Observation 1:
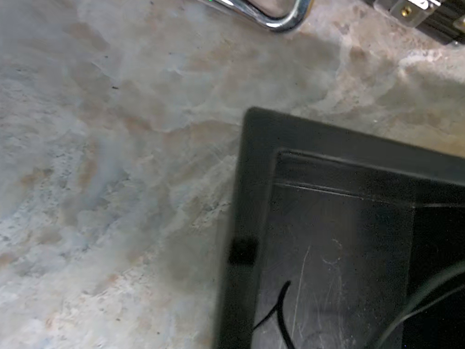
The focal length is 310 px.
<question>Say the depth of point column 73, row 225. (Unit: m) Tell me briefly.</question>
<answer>About 0.155m from the camera.</answer>
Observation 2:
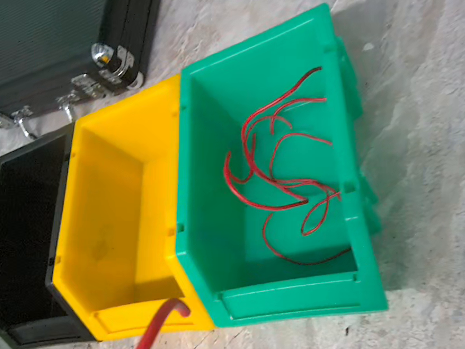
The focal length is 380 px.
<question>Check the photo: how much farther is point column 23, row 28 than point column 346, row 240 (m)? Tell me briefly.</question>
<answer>Point column 23, row 28 is 0.273m farther back.</answer>
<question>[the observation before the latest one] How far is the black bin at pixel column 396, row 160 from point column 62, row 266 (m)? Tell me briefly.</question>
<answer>0.144m</answer>
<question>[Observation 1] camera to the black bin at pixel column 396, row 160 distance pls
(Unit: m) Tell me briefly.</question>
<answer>Around 0.084m.</answer>
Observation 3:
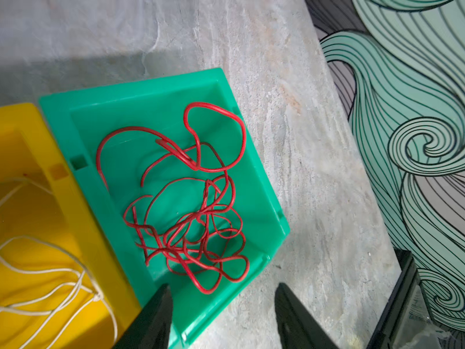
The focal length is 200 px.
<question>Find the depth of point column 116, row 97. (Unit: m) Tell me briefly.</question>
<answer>Maybe 0.112m.</answer>
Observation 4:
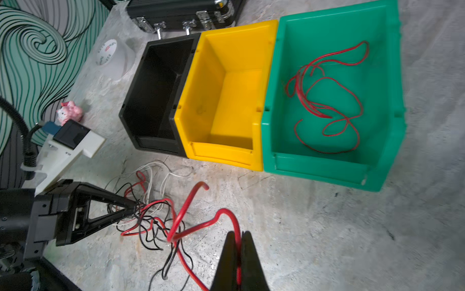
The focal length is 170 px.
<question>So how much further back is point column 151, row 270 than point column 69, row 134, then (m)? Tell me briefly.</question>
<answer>Approximately 0.047m.</answer>
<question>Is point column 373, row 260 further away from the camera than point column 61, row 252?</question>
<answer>Nope</answer>
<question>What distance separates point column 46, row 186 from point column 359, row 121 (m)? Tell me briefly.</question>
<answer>Roughly 0.389m in a straight line.</answer>
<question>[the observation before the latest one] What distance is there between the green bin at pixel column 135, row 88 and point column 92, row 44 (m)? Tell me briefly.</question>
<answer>About 0.117m, straight-line.</answer>
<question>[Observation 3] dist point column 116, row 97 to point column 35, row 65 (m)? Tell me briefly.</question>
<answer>0.113m or so.</answer>
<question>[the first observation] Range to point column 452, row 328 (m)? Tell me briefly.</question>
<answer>The camera is 0.120m from point column 452, row 328.</answer>
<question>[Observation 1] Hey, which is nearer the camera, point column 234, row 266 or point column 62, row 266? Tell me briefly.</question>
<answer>Point column 234, row 266.</answer>
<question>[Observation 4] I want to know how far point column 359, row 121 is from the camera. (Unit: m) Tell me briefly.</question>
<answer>About 0.212m.</answer>
